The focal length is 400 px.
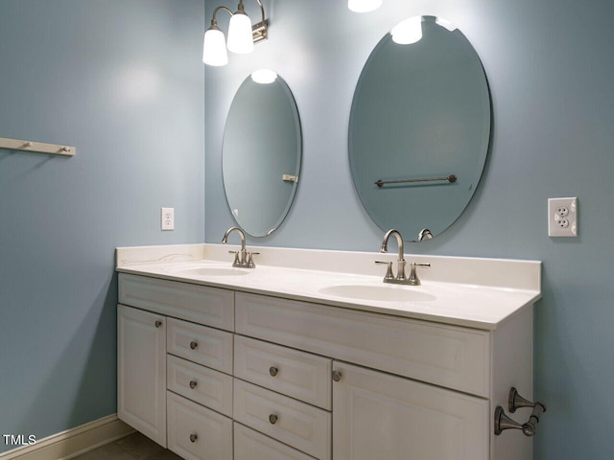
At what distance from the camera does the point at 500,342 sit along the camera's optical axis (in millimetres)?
911

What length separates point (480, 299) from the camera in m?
1.10

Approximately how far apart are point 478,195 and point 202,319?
106 centimetres

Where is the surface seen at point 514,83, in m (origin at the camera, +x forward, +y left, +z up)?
(1.28, -0.66, 0.46)

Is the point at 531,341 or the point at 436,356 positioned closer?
the point at 436,356

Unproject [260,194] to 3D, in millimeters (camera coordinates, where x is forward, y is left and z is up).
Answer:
(1994, 230, 178)

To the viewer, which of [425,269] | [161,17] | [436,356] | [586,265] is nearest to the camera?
[436,356]

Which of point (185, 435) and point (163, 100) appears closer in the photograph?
point (185, 435)

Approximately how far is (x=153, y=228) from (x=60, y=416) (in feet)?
2.99

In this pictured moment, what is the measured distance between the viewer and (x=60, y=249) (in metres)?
1.71

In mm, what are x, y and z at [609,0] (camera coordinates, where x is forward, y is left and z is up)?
(1124, -843, 640)

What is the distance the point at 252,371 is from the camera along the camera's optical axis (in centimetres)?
130

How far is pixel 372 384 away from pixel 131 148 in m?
1.59

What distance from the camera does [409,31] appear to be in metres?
1.49

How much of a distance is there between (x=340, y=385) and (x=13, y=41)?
1.76 meters

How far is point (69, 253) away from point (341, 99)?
1341 mm

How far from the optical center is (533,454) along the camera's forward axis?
48.8 inches

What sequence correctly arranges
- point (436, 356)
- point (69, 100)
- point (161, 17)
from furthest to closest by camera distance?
point (161, 17) → point (69, 100) → point (436, 356)

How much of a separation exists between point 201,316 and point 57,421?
2.85 feet

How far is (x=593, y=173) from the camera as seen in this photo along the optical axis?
1147 millimetres

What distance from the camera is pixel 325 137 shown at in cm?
176

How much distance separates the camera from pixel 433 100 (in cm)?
143

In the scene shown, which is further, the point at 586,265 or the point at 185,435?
the point at 185,435
